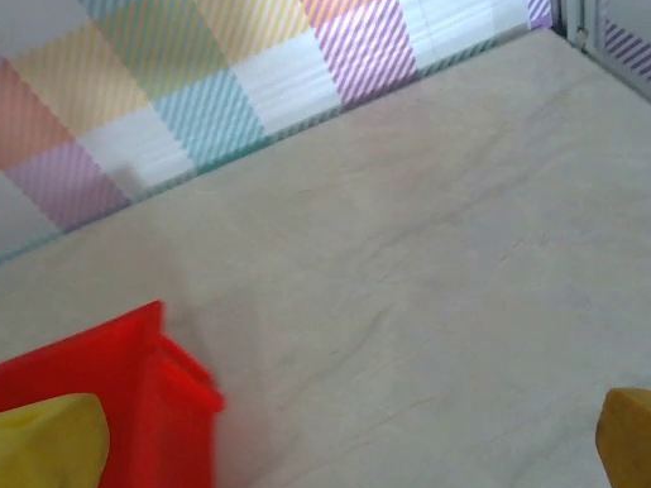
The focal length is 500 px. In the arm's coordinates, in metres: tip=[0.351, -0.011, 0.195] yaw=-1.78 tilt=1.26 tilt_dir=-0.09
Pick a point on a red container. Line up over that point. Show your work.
Red container: pixel (148, 419)
Going straight down, the gripper lands: below the image
Offset right in the image ≈ -0.139 m
Offset up in the image ≈ 0.064 m
Image right, in the arm's axes = (cos(yaw), sin(yaw)) = (cos(-1.78), sin(-1.78)) = (-0.208, -0.978)
Image up, in the arm's axes = (-sin(yaw), cos(yaw)) = (0.978, -0.208)
Move = offset right × image right + offset up × image up = -0.139 × (-0.208, -0.978) + 0.064 × (0.978, -0.208) = (0.092, 0.123) m
Goal = tip + move = (0.351, -0.011) + (0.092, 0.123) = (0.443, 0.112) m
Length of the move = √(0.092² + 0.123²) = 0.154 m
Lined up to begin with (within 0.02 m)? 0.154 ≥ 0.02, so no
